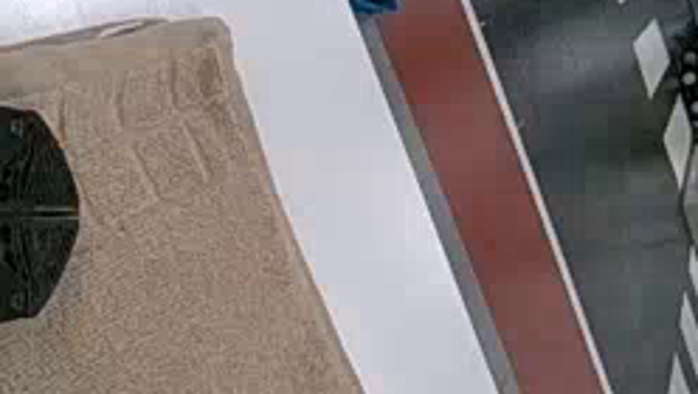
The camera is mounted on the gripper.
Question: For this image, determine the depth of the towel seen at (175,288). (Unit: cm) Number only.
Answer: 24.2

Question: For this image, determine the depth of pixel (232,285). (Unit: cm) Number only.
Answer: 26.6

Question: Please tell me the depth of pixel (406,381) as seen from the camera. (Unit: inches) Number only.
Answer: 14.3

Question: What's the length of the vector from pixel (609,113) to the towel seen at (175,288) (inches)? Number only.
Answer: 191.6

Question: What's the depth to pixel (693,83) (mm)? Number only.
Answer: 7999

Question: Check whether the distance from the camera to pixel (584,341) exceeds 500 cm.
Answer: No

